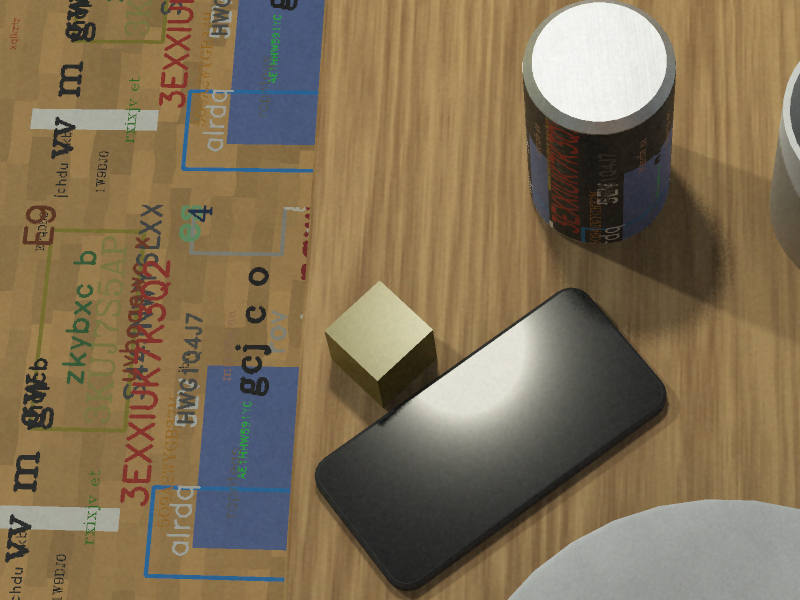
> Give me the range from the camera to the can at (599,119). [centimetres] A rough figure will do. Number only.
109
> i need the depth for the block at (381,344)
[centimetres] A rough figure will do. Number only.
115
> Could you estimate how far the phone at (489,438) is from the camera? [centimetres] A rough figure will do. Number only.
116
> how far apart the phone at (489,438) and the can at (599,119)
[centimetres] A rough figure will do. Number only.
16
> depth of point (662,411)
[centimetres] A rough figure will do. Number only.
117
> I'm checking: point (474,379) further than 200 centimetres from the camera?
No
